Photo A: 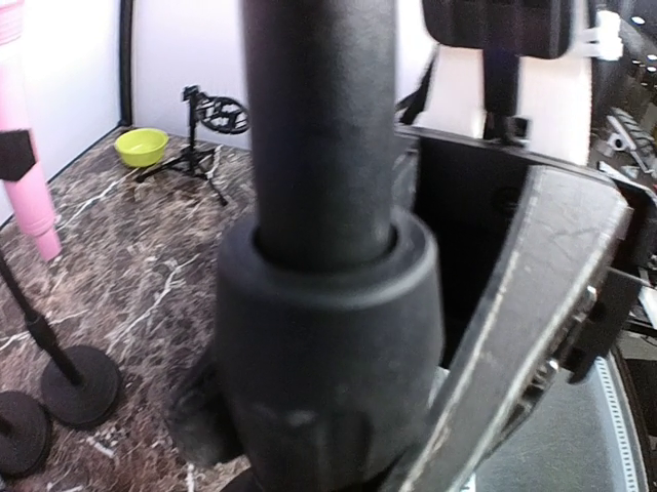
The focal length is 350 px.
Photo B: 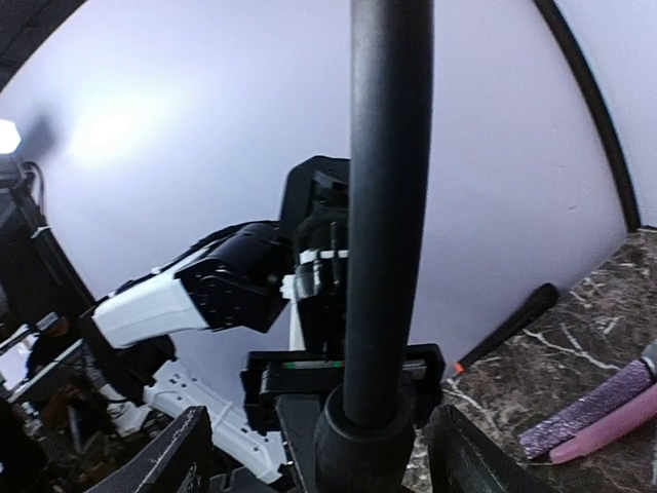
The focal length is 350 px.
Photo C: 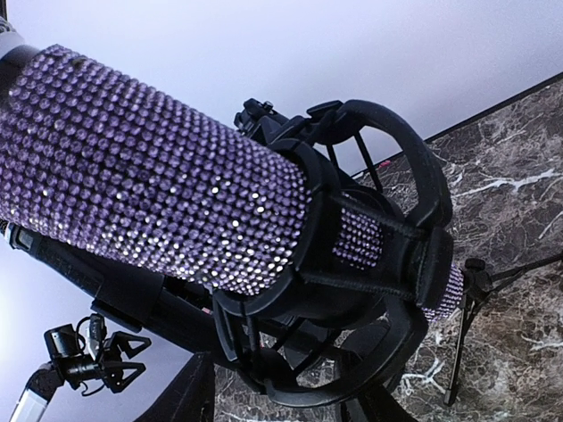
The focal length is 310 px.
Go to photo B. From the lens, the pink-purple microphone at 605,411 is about 11.2 inches away.
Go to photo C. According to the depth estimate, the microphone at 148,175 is 2.3 inches from the camera.
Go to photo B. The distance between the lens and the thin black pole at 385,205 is 2.0 inches.
